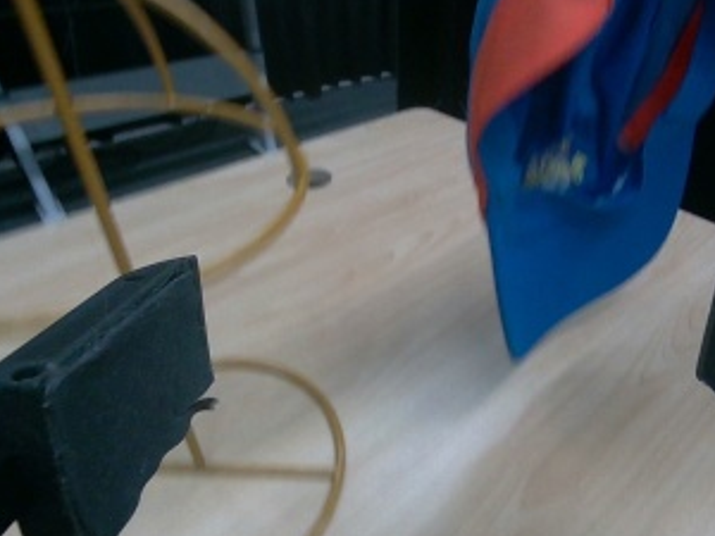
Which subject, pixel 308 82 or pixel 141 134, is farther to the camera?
pixel 308 82

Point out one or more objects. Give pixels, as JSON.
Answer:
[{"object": "cap", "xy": [585, 156]}]

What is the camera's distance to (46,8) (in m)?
1.589

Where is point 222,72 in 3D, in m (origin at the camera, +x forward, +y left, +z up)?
(1.826, 0.461, 0.676)

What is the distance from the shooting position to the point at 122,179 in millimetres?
1893

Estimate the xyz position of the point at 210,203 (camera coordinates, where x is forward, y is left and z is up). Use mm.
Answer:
(543, 148, 66)

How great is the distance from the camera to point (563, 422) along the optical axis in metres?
0.309

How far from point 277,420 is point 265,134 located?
5.869ft

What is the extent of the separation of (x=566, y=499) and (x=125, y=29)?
6.320 feet

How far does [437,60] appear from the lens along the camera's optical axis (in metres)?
1.544

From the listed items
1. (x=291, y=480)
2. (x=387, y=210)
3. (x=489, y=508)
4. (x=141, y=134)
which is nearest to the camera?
(x=489, y=508)

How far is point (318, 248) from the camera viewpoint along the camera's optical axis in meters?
0.471

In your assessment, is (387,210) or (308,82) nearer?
(387,210)

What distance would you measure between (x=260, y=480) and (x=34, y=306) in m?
0.252

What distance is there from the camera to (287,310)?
15.99 inches

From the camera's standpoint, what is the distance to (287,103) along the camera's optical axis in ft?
8.125

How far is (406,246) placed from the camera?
1.534 feet

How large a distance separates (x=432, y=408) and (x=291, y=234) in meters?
0.233
